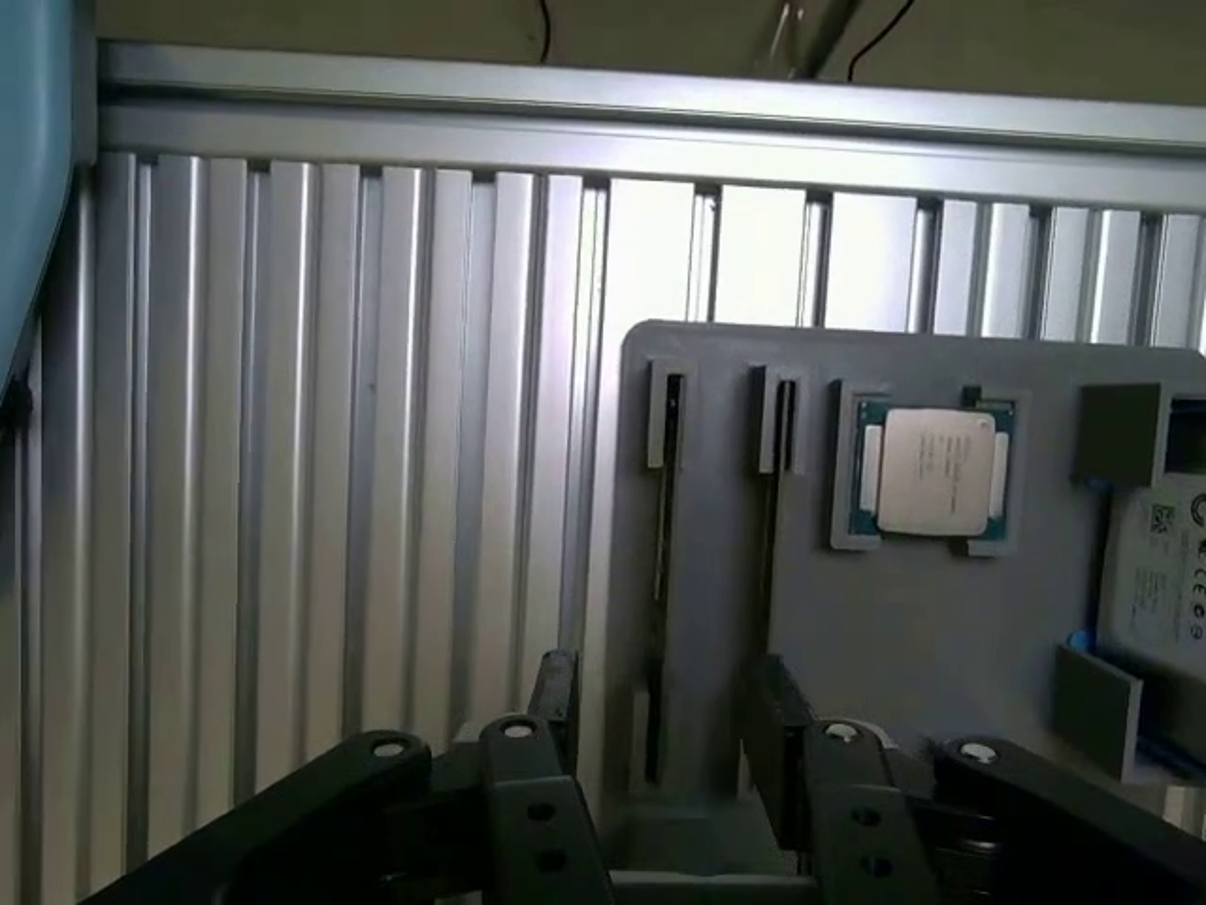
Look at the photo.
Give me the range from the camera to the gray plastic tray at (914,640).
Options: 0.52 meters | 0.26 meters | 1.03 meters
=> 0.26 meters
